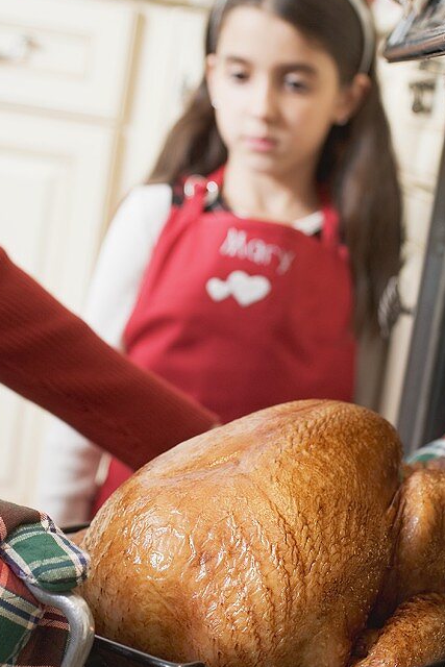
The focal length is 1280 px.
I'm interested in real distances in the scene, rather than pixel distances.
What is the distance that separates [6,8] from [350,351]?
0.89 metres

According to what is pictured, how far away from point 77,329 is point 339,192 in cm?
86

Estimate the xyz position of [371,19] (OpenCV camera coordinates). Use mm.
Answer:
(211, -444, 1815)

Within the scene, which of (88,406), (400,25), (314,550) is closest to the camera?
(314,550)

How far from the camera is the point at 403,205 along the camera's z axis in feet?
6.10

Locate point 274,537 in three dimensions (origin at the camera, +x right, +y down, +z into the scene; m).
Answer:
(0.03, 0.11, 0.69)

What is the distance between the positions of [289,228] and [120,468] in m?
0.40

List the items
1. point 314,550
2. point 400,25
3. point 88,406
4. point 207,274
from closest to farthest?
point 314,550 → point 400,25 → point 88,406 → point 207,274

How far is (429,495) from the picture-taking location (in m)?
0.81

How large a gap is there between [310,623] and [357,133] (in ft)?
4.27

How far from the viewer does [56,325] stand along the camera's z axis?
1.11m

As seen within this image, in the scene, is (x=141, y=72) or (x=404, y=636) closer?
(x=404, y=636)

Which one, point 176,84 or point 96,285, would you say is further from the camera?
point 176,84

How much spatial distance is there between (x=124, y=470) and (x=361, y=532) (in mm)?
974

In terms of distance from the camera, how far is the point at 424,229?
1.57 metres

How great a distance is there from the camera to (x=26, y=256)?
2.28 m

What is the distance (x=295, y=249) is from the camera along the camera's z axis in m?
1.76

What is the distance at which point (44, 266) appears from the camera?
7.49ft

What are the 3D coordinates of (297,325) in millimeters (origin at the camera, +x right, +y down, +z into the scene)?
(103, -11, 1746)

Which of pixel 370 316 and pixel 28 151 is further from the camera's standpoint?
pixel 28 151

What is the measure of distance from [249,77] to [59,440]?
57cm

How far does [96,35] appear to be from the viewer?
2215 millimetres

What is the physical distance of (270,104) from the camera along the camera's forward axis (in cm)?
173
